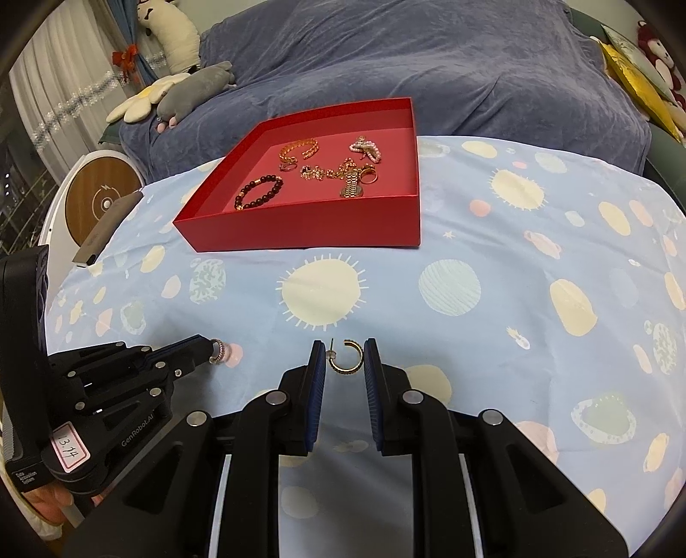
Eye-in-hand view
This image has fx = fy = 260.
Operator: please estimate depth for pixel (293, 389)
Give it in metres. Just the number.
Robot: 0.087
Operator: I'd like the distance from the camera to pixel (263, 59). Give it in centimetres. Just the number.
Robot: 92.1
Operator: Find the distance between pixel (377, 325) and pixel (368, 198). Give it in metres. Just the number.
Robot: 0.085
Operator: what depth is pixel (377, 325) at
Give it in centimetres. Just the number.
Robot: 17.4
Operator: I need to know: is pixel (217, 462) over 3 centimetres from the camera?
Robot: Yes.
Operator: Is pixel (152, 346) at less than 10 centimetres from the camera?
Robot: No.
